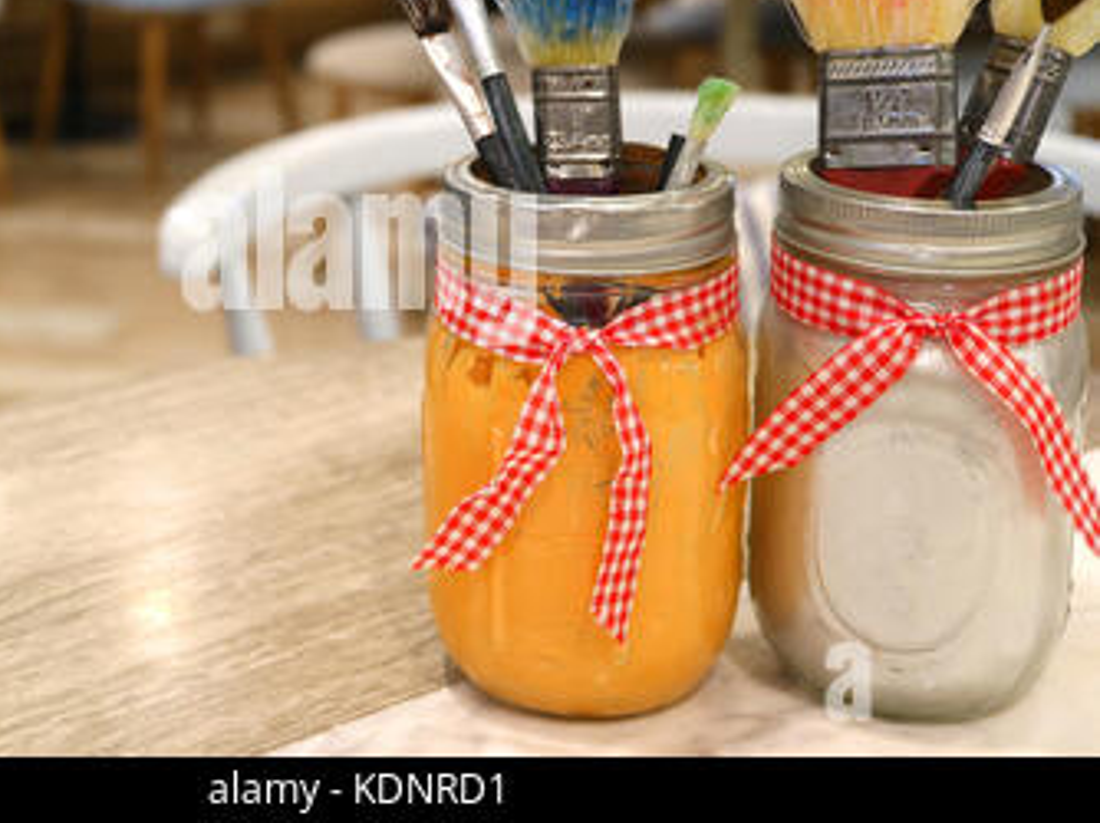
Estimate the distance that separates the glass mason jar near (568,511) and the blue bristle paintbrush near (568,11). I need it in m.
0.125 m.
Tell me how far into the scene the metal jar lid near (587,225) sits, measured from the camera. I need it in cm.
61.2 cm.
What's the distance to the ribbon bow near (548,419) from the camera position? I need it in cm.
62.2 cm.
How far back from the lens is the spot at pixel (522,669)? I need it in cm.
65.5 cm.
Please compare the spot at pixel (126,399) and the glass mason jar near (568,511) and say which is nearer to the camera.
The glass mason jar near (568,511).
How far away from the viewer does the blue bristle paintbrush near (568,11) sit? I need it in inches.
24.4 in.
